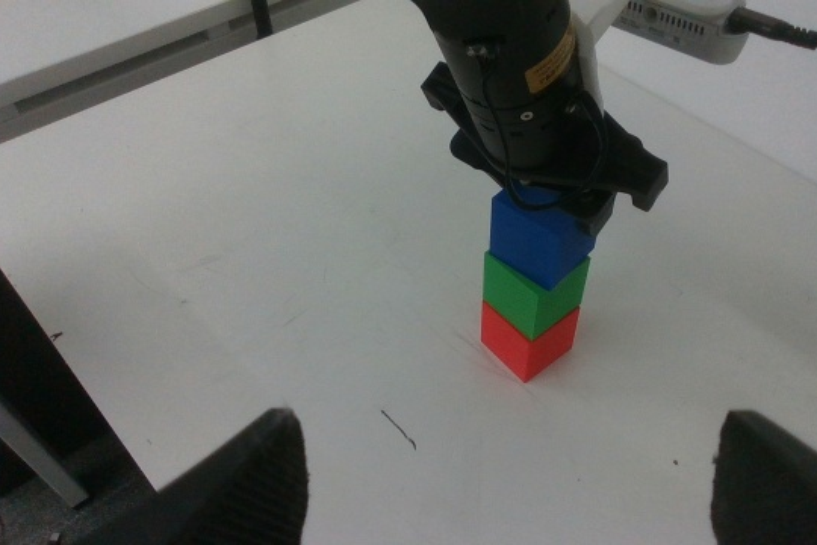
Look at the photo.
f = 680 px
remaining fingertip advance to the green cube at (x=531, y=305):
30.9 cm.
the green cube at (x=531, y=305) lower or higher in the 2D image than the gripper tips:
Higher.
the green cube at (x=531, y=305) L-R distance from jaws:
3.0 cm right.
